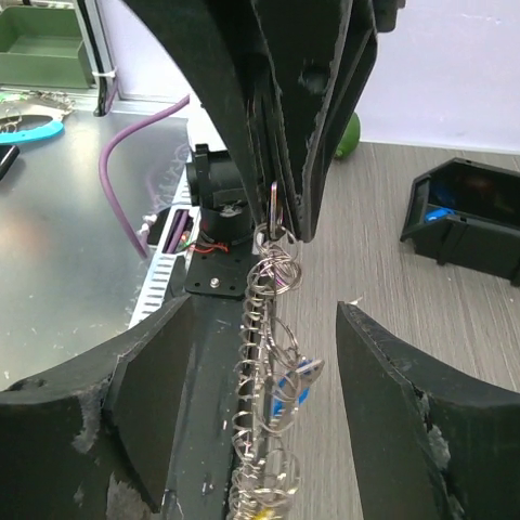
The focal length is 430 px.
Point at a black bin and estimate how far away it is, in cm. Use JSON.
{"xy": [512, 235], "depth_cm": 45.3}
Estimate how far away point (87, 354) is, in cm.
9.4
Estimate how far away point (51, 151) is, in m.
0.638
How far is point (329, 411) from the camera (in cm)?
40.1
